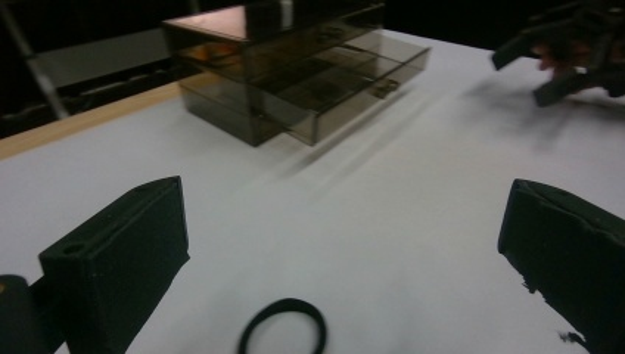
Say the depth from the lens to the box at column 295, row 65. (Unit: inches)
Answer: 13
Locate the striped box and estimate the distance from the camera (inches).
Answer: not found
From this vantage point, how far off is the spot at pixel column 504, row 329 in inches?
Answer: 7
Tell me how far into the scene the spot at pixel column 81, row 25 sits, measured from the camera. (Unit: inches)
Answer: 59
